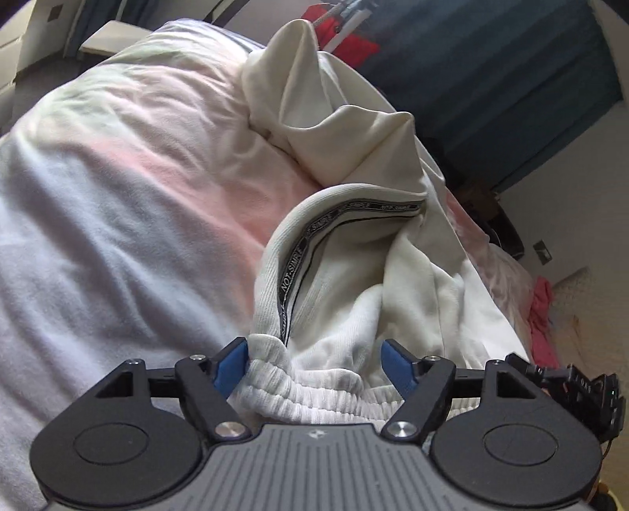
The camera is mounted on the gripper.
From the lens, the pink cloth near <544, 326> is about 98.8 centimetres away.
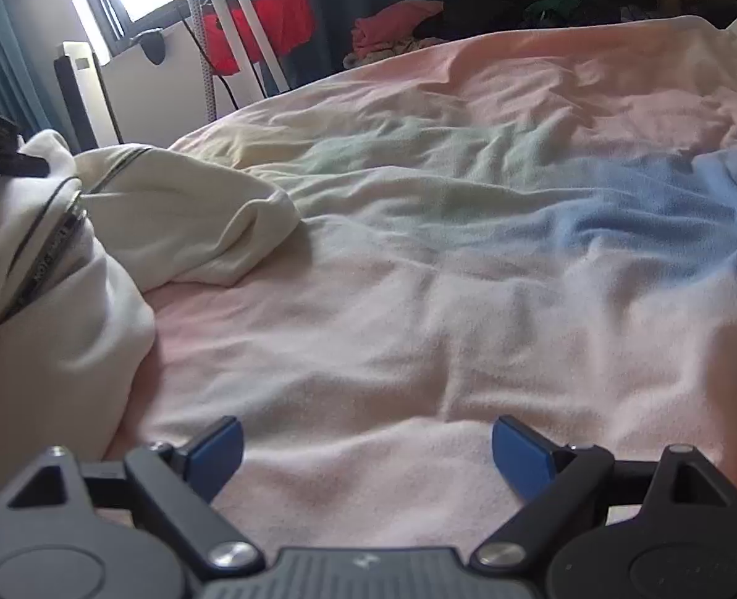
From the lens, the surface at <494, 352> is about 19.6 centimetres away.
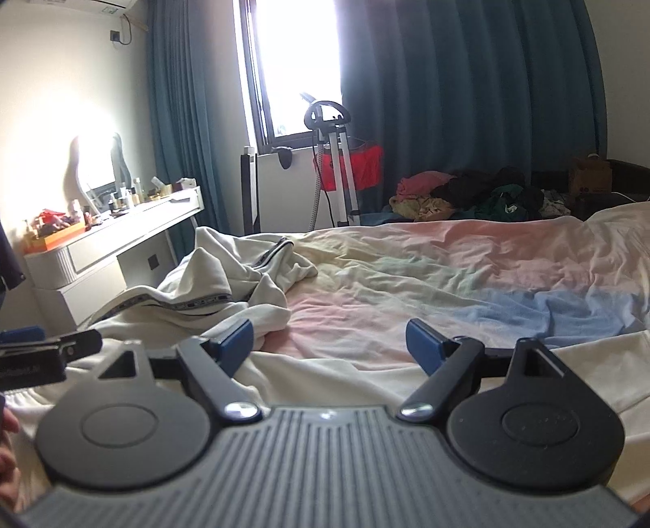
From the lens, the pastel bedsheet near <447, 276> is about 54.5 centimetres away.
